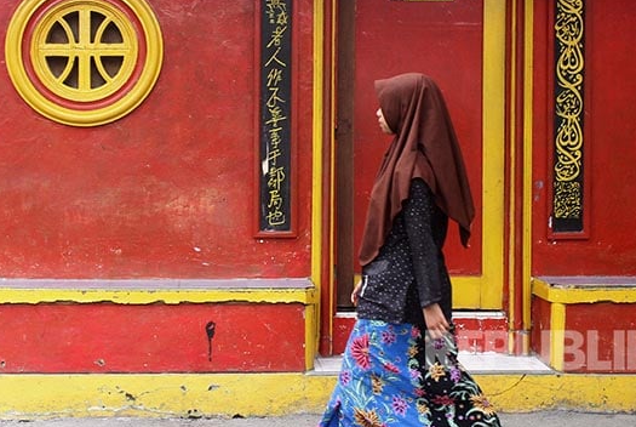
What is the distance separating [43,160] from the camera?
22.4 feet

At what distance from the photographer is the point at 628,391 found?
21.9ft

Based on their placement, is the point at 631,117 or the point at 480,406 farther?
the point at 631,117

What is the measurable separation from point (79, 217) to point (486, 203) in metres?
2.29

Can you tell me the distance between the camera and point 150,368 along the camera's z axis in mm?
6559

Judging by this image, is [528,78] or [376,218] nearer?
[376,218]

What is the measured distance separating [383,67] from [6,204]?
2.23 m

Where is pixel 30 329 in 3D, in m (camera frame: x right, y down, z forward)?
(-1.50, 0.60, 6.55)

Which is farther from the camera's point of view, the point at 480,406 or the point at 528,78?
the point at 528,78

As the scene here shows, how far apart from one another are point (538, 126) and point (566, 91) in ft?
0.82

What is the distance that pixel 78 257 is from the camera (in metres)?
6.86

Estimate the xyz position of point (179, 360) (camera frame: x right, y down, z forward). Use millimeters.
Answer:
(-721, 769, 6554)

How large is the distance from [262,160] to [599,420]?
89.7 inches

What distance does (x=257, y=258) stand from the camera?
22.6ft

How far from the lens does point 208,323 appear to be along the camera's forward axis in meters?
6.54

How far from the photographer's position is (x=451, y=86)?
708 centimetres

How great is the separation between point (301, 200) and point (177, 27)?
117cm

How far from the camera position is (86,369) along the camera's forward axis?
6.55 m

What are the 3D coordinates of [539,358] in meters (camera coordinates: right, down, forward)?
(1.25, 0.81, 6.99)

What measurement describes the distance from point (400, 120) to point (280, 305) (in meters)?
1.78

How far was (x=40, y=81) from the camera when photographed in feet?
22.3
